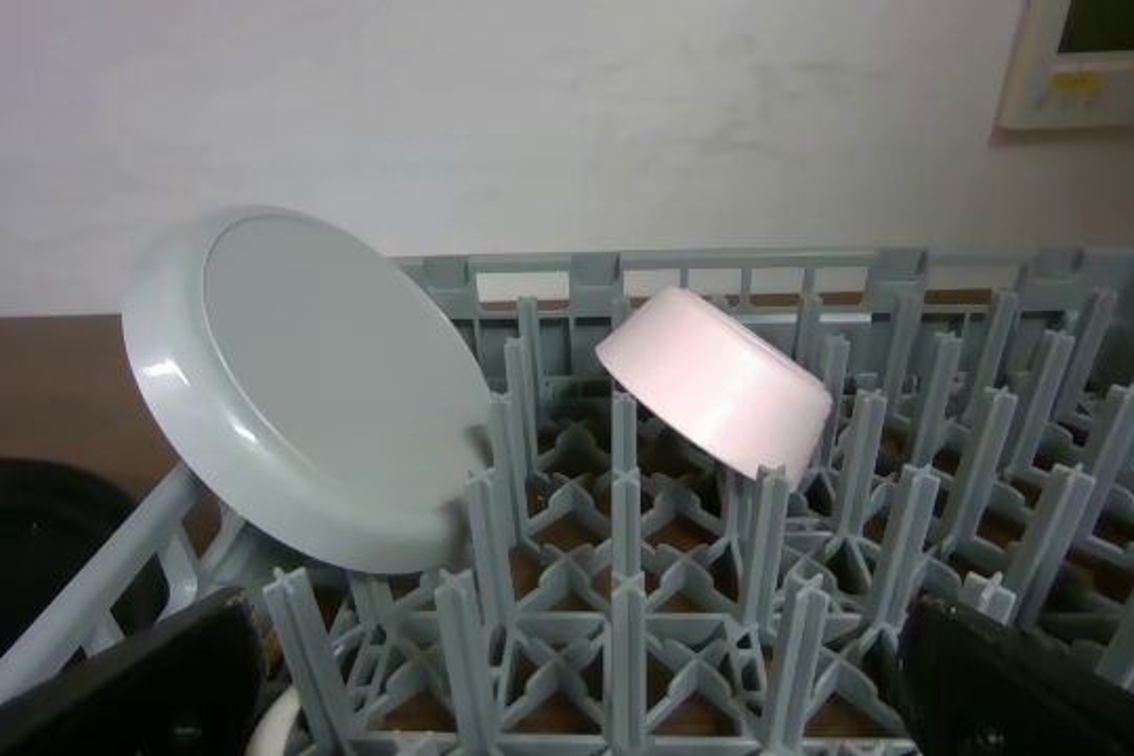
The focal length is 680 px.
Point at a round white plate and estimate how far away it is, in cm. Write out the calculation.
Position in the image: (316, 389)
Edge pixels: (154, 259), (456, 500)
Size in the image = √((456 − 154)² + (500 − 259)²) = 386 px
Actual size ≈ 14.6 cm
Distance from the camera = focal length × actual size / size in the image = 680 × 14.6 / 386 = 25.7 cm
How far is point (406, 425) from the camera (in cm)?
29.6
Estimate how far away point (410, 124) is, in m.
0.561
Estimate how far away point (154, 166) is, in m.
0.575
